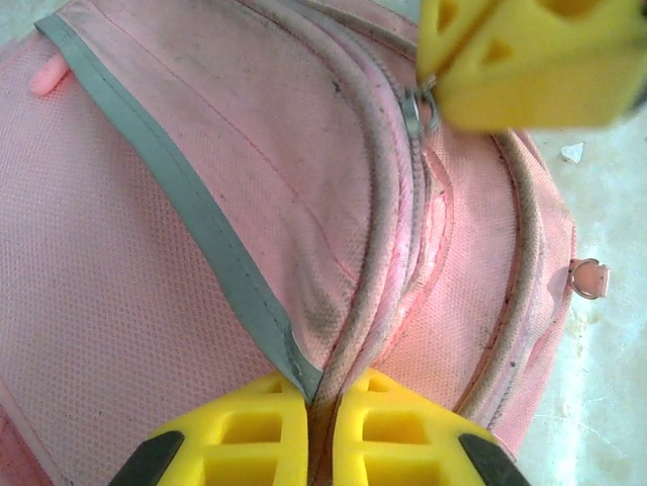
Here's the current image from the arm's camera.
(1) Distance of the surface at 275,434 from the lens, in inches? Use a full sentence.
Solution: The surface at 275,434 appears at a camera distance of 2.9 in.
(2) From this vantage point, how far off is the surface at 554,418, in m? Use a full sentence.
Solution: The surface at 554,418 lies at roughly 0.191 m from the camera.
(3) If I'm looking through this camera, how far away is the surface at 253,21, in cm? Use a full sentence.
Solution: Looking through the camera, the surface at 253,21 is about 13.5 cm away.
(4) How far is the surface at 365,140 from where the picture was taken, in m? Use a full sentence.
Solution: The surface at 365,140 is at a depth of 0.097 m.
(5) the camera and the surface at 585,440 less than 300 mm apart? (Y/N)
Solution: Y
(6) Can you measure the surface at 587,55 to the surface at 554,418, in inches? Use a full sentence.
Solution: The segment joining the surface at 587,55 and the surface at 554,418 has a length of 7.2 in.
